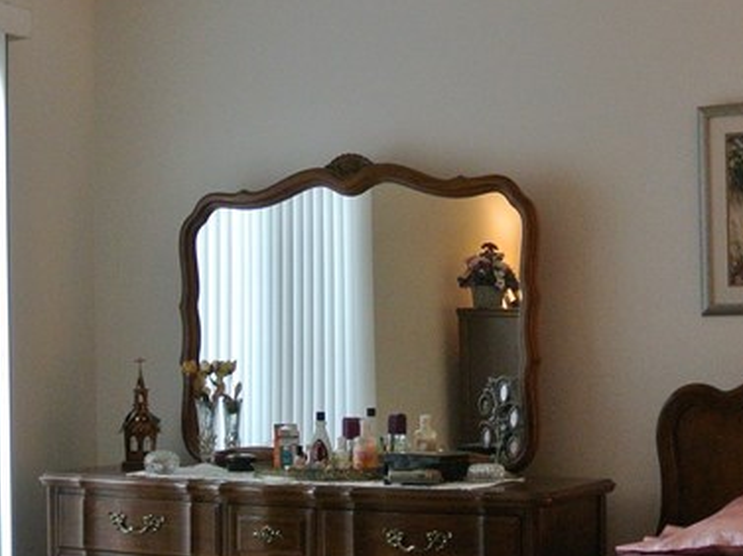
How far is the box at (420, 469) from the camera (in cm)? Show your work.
Edge pixels: (382, 464), (469, 464)
Actual span: about 23.8 cm
Span in the image = 469 - 382 = 87 px
Focal length: about 1600 px
Distance = focal length * actual span / span in the image = 1600 * 23.8 / 87 = 437.7 cm
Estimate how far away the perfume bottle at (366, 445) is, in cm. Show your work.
Edge pixels: (367, 409), (369, 475)
Actual span: about 19.1 cm
Span in the image = sqrt((369 - 367)^2 + (475 - 409)^2) = 66 px
Distance = focal length * actual span / span in the image = 1600 * 19.1 / 66 = 463.0 cm
